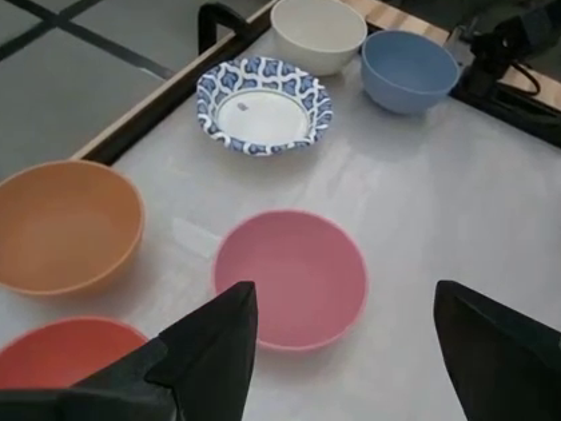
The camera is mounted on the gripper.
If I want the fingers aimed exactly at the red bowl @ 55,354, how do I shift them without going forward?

Left 22.5 cm, then down 17.3 cm

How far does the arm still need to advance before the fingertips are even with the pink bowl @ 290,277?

About 32.4 cm

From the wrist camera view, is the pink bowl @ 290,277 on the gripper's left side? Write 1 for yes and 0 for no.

1

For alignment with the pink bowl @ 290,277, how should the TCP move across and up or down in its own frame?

Left 2.8 cm, then down 15.7 cm

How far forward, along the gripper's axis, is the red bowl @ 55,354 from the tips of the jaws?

About 20.9 cm

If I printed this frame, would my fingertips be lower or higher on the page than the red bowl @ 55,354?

Higher

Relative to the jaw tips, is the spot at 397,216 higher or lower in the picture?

Higher

